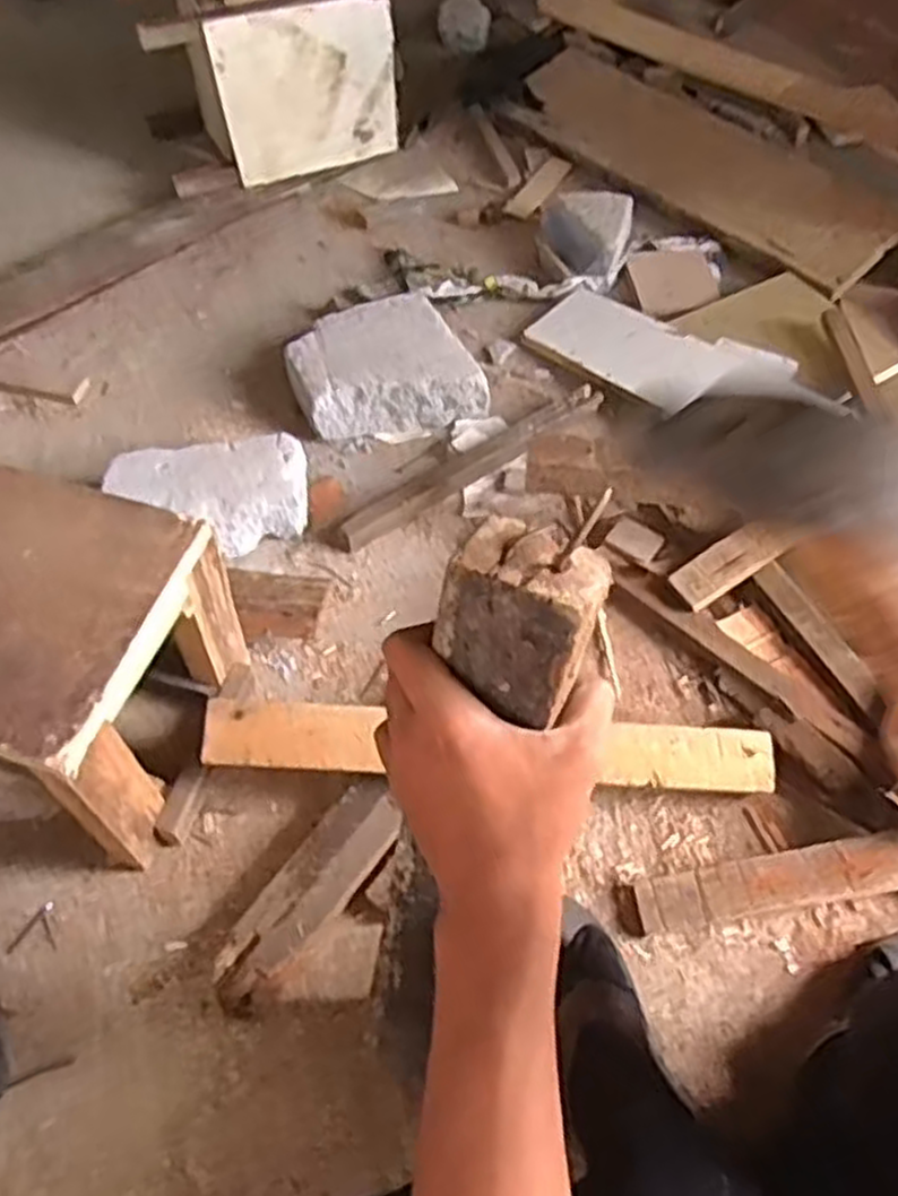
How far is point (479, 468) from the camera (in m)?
1.010
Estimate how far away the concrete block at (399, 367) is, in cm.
108.8
